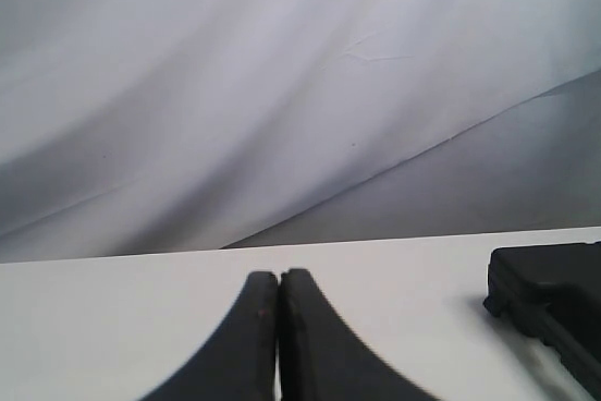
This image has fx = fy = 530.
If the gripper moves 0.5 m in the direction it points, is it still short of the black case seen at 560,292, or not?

nope

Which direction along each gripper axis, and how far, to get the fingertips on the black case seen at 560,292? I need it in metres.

Go 0.253 m right, 0.185 m down and 0.317 m forward.

